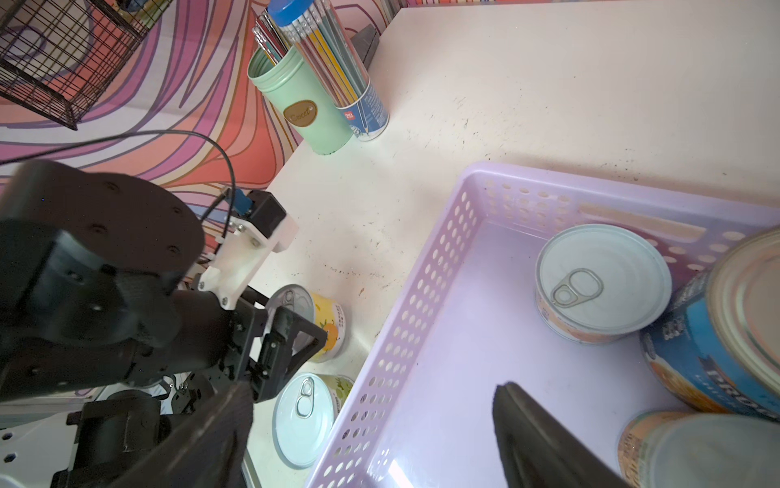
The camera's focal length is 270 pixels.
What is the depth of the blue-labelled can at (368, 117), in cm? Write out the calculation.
Actual span ≈ 6.3 cm
Opposite edges: (357, 100), (379, 134)
Apparent span = √((379 − 357)² + (134 − 100)²) = 40 px
Distance = focal length × actual span ÷ apparent span = 270 × 6.3 ÷ 40 = 42.5 cm
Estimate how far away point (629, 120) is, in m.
0.29
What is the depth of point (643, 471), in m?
0.14
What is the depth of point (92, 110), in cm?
39.1
